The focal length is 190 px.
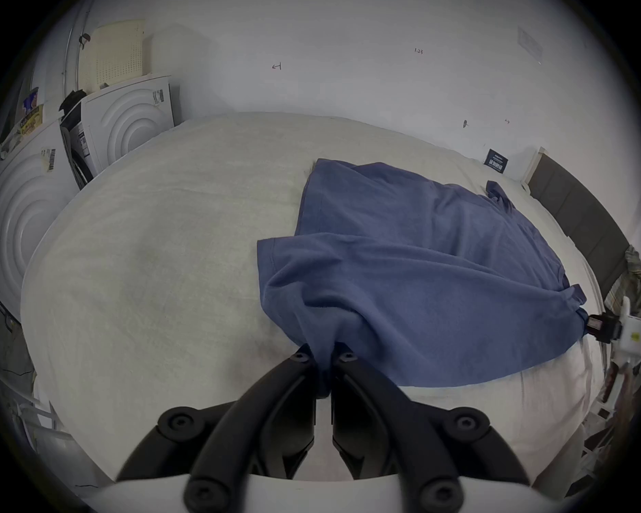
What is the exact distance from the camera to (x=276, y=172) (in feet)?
0.920

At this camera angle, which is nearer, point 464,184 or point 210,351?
point 210,351

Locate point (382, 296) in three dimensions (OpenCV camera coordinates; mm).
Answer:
(52, 33, 156)

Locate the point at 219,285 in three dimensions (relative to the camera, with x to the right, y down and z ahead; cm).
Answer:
(-8.6, 2.5, 15.2)

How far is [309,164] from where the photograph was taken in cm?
30.6

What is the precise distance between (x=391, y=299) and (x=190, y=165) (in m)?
0.399

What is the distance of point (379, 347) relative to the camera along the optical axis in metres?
0.129

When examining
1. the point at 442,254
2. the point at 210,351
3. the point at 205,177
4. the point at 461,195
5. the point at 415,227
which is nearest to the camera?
the point at 210,351

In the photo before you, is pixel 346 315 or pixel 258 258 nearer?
pixel 346 315

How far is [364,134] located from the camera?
0.531 meters

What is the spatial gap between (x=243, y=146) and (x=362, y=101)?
2.347ft

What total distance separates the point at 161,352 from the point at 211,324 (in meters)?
0.051

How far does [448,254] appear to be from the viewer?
0.197 meters

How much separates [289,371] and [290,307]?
0.054 m

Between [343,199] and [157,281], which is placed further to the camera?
[343,199]

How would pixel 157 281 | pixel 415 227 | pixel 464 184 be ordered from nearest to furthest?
pixel 157 281
pixel 415 227
pixel 464 184

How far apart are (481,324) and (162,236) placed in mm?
357

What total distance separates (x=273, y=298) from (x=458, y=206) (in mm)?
310

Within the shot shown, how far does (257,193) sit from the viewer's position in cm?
24.0

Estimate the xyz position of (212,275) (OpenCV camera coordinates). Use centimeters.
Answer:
(-9.7, 1.7, 15.7)

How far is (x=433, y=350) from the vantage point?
129 mm

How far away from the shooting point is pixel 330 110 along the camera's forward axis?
77.0cm

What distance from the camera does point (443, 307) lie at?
0.501 ft
